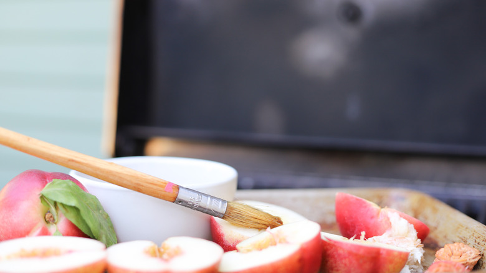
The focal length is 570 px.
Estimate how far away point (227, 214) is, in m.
0.372
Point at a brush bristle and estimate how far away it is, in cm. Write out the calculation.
Pixel: (250, 217)
Edges: (226, 211), (281, 224)
Size in the image = √((281 − 226)² + (224 − 211)²) = 57 px
True size ≈ 3.7 cm
Depth = focal length × true size / size in the image = 570 × 3.7 / 57 = 37.0 cm
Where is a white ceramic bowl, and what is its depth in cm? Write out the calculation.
Pixel: (156, 210)
Edges: (103, 205), (236, 186)
Size in the image = √((236 − 103)² + (205 − 186)²) = 134 px
True size ≈ 8.7 cm
Depth = focal length × true size / size in the image = 570 × 8.7 / 134 = 37.0 cm
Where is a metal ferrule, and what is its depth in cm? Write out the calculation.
Pixel: (201, 202)
Edges: (177, 194), (225, 210)
Size in the image = √((225 − 177)² + (210 − 194)²) = 51 px
True size ≈ 3.2 cm
Depth = focal length × true size / size in the image = 570 × 3.2 / 51 = 35.8 cm
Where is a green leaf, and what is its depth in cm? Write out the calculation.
Pixel: (81, 209)
Edges: (50, 182), (116, 240)
Size in the image = √((116 − 50)² + (240 − 182)²) = 88 px
True size ≈ 5.3 cm
Depth = focal length × true size / size in the image = 570 × 5.3 / 88 = 34.3 cm
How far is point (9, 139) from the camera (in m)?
0.344
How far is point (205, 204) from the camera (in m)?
0.363
